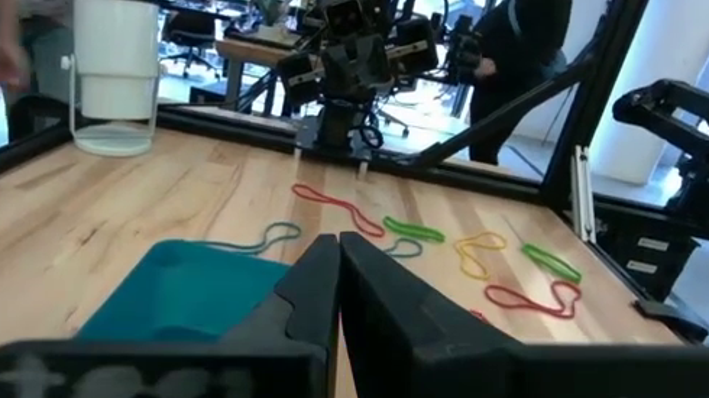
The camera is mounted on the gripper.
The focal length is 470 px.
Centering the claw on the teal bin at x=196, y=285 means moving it 86 millimetres left and 138 millimetres down.
